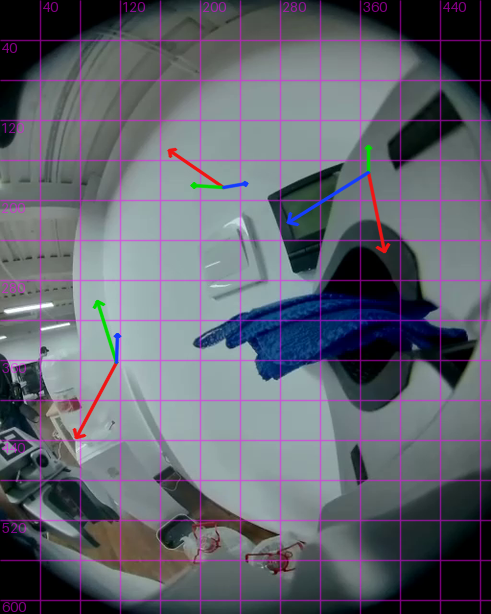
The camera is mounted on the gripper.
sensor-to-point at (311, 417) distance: 14 cm
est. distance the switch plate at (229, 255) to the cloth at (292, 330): 13 cm
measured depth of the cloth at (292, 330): 7 cm
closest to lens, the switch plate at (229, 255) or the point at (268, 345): the point at (268, 345)
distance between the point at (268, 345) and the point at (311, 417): 14 cm
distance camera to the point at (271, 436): 17 cm
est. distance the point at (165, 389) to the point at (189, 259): 37 cm
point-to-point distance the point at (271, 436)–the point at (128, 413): 103 cm
